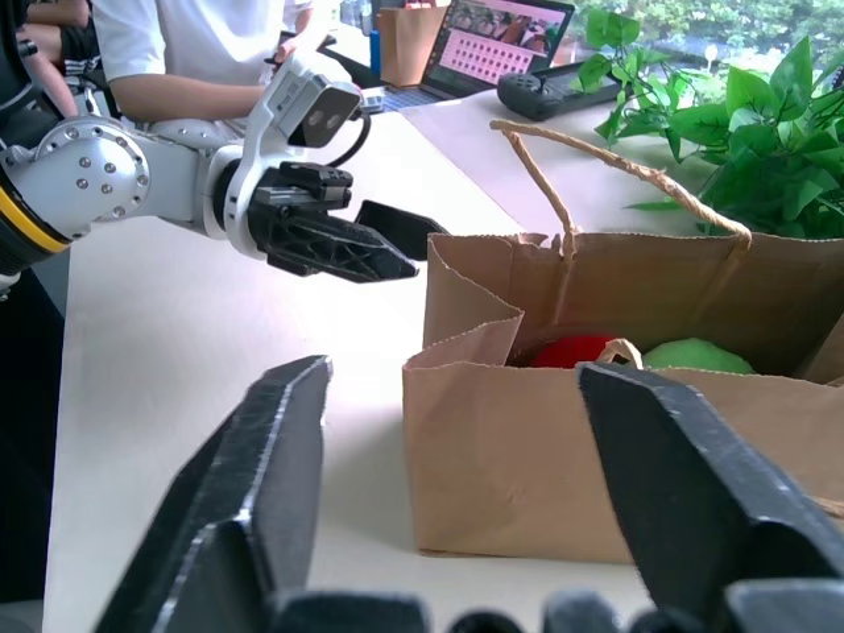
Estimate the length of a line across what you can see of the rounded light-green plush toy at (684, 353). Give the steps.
Actual span ~ 4.7 cm
Opposite edges: (651, 352), (740, 357)
Apparent span = sqrt((740 - 651)**2 + (357 - 352)**2) = 89 px
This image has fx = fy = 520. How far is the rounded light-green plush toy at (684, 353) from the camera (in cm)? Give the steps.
Distance from the camera = focal length * actual span / apparent span = 520 * 4.7 / 89 = 27.5 cm
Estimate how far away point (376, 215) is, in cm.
33.7
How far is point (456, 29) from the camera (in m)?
1.01
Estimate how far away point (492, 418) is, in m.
0.19
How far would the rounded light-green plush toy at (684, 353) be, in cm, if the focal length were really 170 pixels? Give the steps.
Distance from the camera = focal length * actual span / apparent span = 170 * 4.7 / 89 = 9.0 cm
